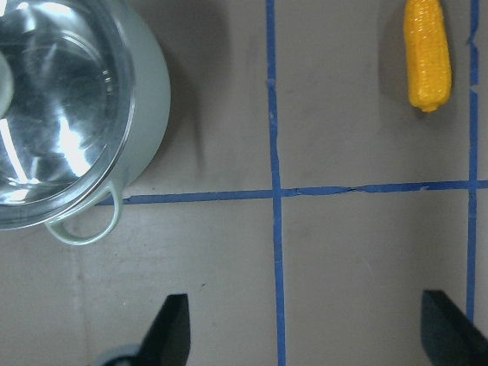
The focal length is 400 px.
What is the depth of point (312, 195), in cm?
47.9
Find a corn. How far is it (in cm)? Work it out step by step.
Location: (427, 57)
Endpoints: (406, 49), (446, 46)
Size in the image = √((446 - 406)² + (49 - 46)²) = 40 px
Real size ≈ 4.2 cm
Distance from the camera = focal length × real size / size in the image = 400 × 4.2 / 40 = 42.0 cm
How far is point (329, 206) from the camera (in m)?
0.481
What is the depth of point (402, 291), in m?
0.493
